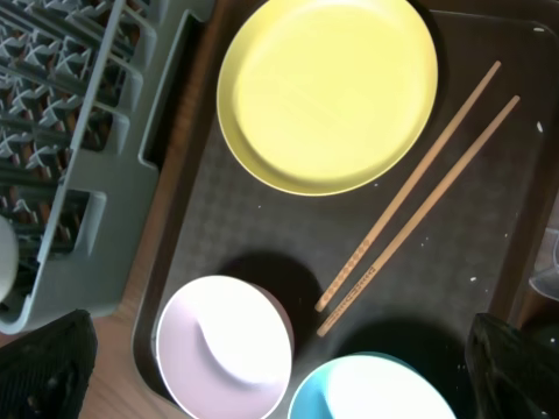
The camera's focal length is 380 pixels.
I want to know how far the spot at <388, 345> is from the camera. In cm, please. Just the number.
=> 30.1
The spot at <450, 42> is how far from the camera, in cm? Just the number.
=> 29.9
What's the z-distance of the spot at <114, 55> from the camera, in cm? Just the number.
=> 30.4
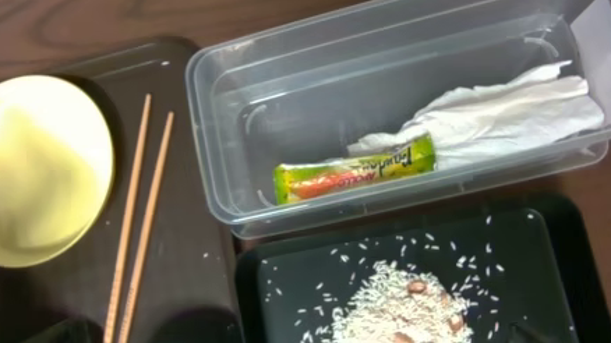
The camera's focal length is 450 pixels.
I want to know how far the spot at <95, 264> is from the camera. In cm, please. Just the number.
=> 41.1
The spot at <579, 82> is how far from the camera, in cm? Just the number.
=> 37.0
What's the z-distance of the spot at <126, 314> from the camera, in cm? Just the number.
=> 39.5
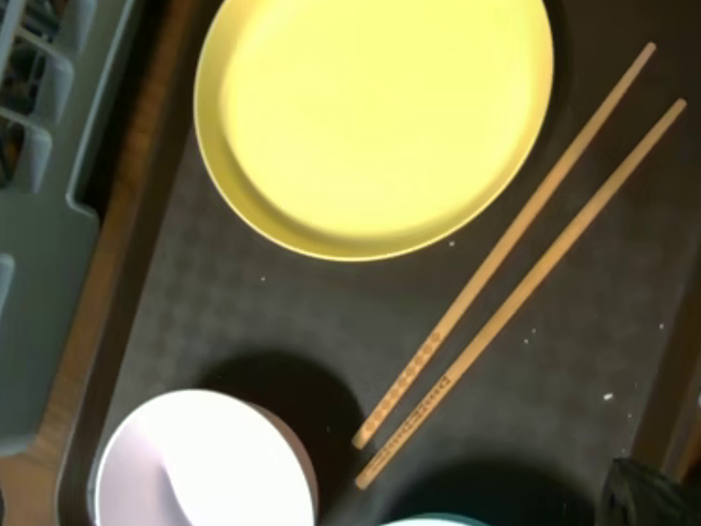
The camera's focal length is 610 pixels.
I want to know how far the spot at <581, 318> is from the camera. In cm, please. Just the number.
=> 29.9
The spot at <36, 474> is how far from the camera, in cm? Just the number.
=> 36.8
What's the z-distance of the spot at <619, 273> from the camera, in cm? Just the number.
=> 29.7
